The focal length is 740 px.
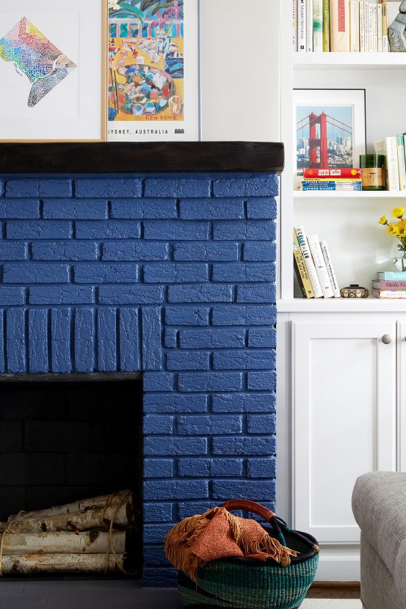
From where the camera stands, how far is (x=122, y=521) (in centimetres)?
263

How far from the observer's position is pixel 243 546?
2.15 m

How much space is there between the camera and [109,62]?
2.47m

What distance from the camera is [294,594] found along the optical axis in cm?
215

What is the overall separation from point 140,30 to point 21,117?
1.61ft

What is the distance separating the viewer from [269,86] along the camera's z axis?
249 cm

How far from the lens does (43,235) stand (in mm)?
2396

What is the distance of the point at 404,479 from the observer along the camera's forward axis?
192 centimetres

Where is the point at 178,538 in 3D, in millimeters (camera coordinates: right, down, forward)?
(-71, 679, 2201)

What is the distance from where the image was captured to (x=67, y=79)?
2.42m

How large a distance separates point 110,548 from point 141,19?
1.80 metres

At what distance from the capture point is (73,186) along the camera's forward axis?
2383 millimetres

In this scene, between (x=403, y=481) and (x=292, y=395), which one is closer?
(x=403, y=481)

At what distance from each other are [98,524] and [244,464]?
1.91 ft

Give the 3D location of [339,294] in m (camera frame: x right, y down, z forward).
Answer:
(0.51, -0.04, 2.76)

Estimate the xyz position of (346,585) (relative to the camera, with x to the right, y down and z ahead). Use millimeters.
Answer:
(497, 969, 2603)

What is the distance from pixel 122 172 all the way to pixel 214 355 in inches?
25.8

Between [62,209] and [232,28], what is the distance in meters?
0.85

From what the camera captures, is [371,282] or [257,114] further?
[371,282]

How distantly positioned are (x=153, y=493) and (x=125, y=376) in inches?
15.1

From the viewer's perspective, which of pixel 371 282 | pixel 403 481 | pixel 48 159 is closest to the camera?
pixel 403 481

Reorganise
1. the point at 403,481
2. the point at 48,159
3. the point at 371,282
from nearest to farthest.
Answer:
the point at 403,481
the point at 48,159
the point at 371,282
